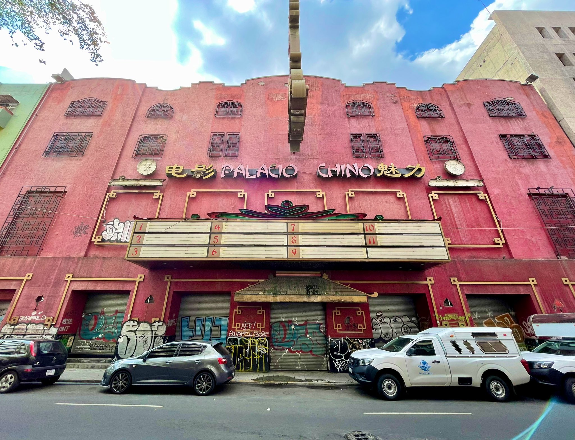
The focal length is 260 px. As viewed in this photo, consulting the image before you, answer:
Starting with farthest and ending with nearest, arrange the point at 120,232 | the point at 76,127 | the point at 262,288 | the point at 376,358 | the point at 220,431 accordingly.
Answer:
the point at 76,127 → the point at 120,232 → the point at 262,288 → the point at 376,358 → the point at 220,431

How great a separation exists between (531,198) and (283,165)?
1370 centimetres

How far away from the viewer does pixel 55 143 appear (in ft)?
52.5

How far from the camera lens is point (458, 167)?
595 inches

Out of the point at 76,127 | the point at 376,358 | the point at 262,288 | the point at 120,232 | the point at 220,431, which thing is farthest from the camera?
the point at 76,127

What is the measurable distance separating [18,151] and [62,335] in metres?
11.8

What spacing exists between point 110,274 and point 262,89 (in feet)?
48.4

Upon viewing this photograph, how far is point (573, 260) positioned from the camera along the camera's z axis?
1268 cm

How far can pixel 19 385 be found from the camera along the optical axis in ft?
27.5

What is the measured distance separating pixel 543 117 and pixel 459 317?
48.8ft

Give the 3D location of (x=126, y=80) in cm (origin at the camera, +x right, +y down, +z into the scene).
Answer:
(-1135, -987, 1844)

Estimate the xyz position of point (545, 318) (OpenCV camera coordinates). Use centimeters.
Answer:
(1026, 393, 1041)

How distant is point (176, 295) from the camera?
12625 millimetres

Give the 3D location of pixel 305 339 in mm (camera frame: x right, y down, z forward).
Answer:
(819, 5489, 12016)

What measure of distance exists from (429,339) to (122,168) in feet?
56.6

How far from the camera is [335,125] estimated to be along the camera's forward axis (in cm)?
1694

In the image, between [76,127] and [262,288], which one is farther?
[76,127]

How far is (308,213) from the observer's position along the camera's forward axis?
12102 millimetres

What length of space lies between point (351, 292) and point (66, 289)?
13221 millimetres

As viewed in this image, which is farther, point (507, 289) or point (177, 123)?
point (177, 123)

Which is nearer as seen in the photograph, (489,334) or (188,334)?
(489,334)

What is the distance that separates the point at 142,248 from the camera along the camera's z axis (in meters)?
11.4

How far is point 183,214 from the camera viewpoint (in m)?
14.1
